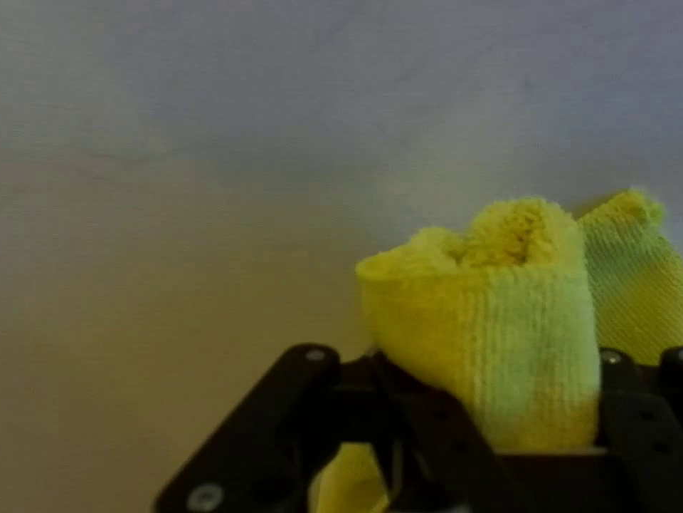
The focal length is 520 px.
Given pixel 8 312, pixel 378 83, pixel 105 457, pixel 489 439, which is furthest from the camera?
pixel 105 457

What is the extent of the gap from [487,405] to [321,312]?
90 mm

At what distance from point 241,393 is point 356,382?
0.10m

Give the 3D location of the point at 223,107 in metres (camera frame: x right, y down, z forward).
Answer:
(-0.034, -0.043, 0.154)

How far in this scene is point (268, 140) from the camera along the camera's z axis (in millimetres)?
159

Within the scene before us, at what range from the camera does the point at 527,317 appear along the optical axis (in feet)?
0.35

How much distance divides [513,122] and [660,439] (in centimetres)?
9.8

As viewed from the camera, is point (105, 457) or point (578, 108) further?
point (105, 457)

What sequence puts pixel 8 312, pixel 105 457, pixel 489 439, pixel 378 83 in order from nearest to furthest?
pixel 489 439 < pixel 378 83 < pixel 8 312 < pixel 105 457

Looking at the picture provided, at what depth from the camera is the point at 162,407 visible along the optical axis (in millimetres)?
213

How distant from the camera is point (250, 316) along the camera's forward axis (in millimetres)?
191

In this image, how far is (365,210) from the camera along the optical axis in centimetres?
16.9

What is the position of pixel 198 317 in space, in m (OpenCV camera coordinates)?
(-0.051, 0.022, 0.191)

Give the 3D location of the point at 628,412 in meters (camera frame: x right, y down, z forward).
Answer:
(0.054, 0.029, 0.095)

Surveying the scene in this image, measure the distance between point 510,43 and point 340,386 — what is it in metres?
0.10

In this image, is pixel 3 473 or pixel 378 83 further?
pixel 3 473

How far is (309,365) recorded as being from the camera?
0.12 metres

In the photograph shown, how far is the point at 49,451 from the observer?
227 mm

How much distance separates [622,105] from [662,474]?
0.11m

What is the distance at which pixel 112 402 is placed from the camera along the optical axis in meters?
0.21

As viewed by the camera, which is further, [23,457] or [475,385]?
[23,457]

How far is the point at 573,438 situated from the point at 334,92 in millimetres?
109

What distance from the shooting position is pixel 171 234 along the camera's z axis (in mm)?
175
